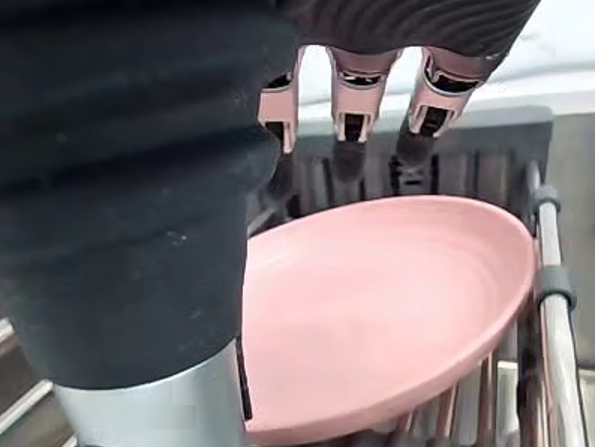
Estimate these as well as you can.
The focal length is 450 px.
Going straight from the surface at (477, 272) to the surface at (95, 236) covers twenty-two centimetres.
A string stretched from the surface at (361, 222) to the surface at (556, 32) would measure twenty-three centimetres.
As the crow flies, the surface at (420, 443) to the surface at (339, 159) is fourteen centimetres.
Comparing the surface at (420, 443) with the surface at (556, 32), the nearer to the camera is the surface at (420, 443).
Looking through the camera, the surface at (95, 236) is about five centimetres away.
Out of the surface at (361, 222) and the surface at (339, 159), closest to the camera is the surface at (339, 159).
